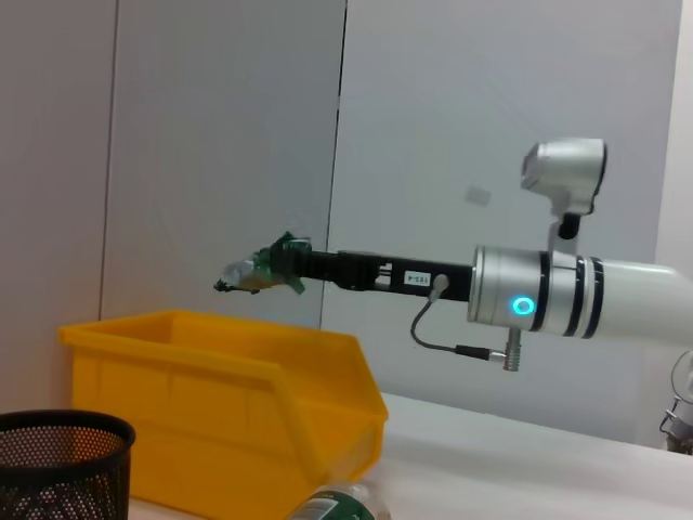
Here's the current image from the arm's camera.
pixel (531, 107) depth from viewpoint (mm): 796
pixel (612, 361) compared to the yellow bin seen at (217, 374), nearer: yellow bin seen at (217, 374)
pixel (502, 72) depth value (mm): 806
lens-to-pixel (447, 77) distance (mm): 829
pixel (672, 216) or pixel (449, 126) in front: pixel (449, 126)
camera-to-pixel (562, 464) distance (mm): 642
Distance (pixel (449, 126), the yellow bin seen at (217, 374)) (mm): 508
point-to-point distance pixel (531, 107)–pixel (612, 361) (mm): 315
